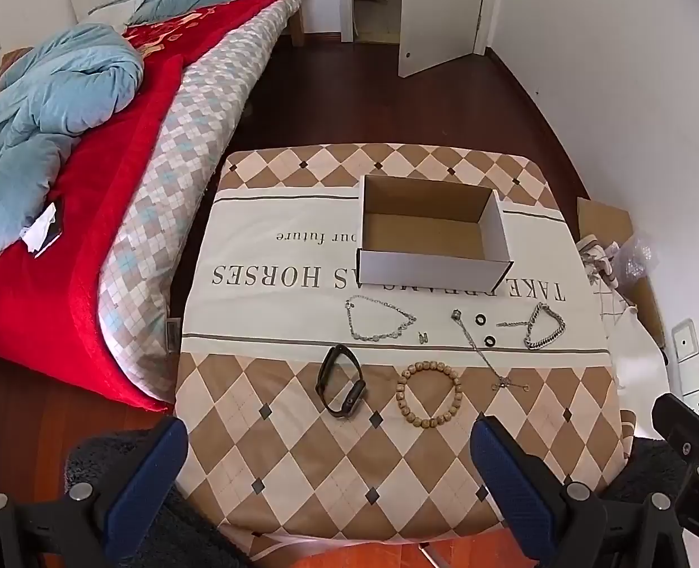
The range offset of pixel 607,303 beyond pixel 239,406 is 34.3 centimeters.
Of the two, pixel 505,557 and pixel 520,103, the one nearest the camera is pixel 505,557.
The range from the camera to pixel 128,109 is 59.8 centimeters.
From the lens, pixel 466,414 is about 35.0 centimeters away.
Pixel 503,168 has a depth from the camera of 55.2 centimeters.
Taking depth into account, pixel 520,103 and pixel 503,168 are 141.1 centimeters apart.
The actual distance between pixel 128,109 and pixel 239,406 is close to 71.2 centimeters.
As the crow flies, pixel 607,303 to pixel 505,557 is 68.3 centimeters.
